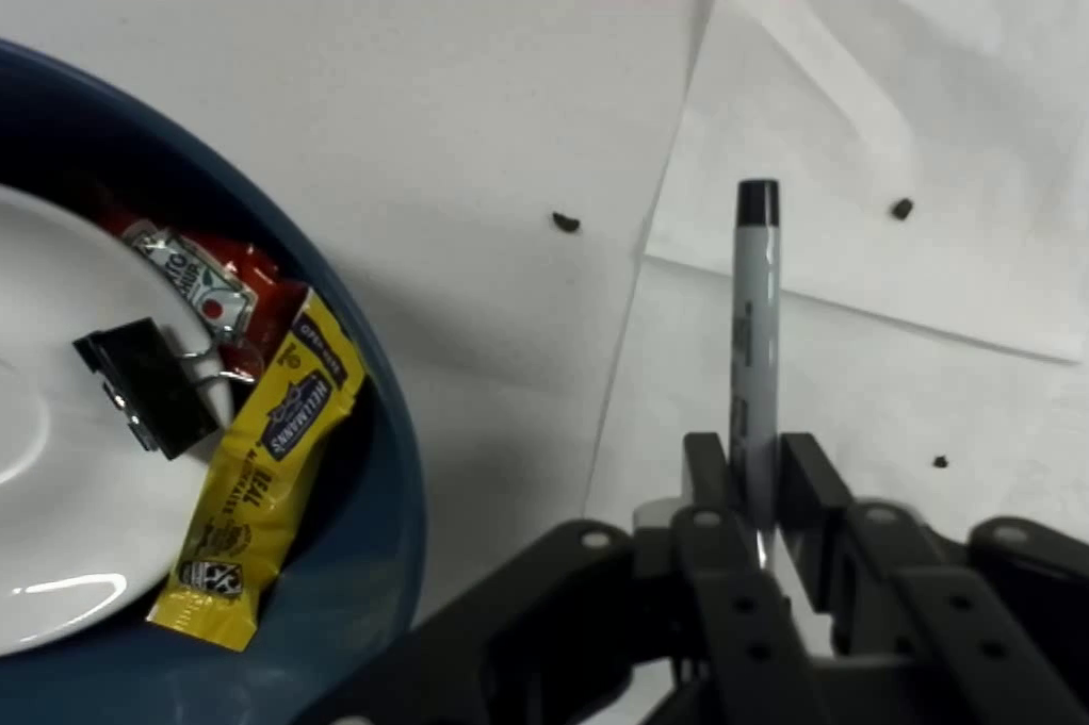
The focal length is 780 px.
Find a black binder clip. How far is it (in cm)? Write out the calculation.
Pixel: (147, 389)
Opposite edges: (134, 321), (211, 433)
Apparent size = √((211 - 134)² + (433 - 321)²) = 136 px
Physical size ≈ 3.3 cm
Distance from the camera = focal length × physical size / apparent size = 780 × 3.3 / 136 = 18.9 cm
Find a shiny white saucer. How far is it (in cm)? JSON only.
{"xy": [33, 532], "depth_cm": 21.1}
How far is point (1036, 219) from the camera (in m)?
0.209
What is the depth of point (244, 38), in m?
0.189
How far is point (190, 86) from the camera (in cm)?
19.3
